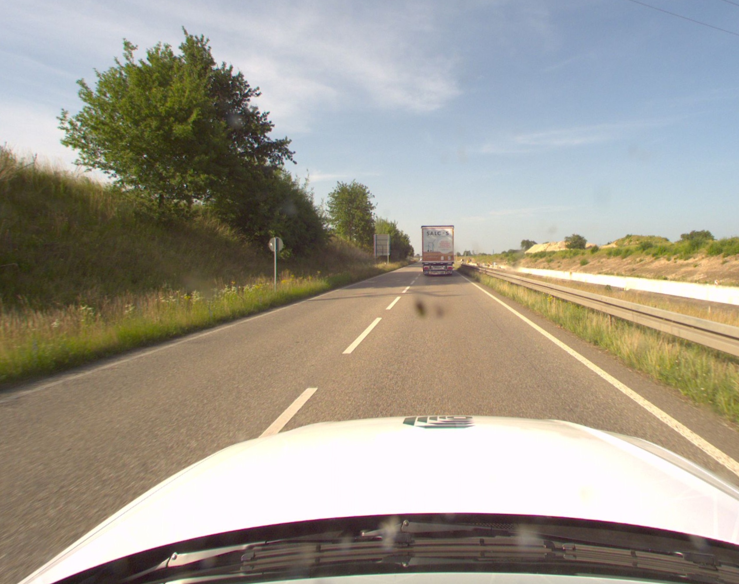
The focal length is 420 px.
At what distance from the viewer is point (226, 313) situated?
40.0 ft

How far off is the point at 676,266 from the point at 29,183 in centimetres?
8410

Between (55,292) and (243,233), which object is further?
(243,233)

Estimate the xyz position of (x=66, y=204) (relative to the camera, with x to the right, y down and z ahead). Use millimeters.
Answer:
(-10809, -3219, 17033)

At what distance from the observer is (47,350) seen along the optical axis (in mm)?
7116

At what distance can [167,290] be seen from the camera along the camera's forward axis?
14.4 meters

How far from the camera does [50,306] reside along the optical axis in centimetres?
1132

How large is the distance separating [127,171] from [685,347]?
24.3m

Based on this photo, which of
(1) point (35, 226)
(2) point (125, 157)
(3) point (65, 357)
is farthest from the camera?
(2) point (125, 157)

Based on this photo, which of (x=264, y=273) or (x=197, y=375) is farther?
(x=264, y=273)

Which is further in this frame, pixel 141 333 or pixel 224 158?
pixel 224 158

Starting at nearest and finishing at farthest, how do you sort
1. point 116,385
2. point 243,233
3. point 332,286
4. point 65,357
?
point 116,385 → point 65,357 → point 332,286 → point 243,233

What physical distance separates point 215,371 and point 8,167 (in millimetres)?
13462

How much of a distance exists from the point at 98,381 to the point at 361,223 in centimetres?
6341

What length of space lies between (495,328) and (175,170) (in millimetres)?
17980

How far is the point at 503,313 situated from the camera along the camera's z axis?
11104 mm

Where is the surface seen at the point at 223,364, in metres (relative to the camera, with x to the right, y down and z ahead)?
(-2.13, 1.06, 6.94)

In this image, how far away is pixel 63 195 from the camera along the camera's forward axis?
1767 centimetres

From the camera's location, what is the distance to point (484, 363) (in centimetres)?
605

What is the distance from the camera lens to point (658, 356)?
5.11 metres

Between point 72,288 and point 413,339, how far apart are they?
31.9ft

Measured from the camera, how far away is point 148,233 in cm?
1922

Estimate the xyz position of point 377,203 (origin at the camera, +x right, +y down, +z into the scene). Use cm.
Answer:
(173, -1442, 6945)
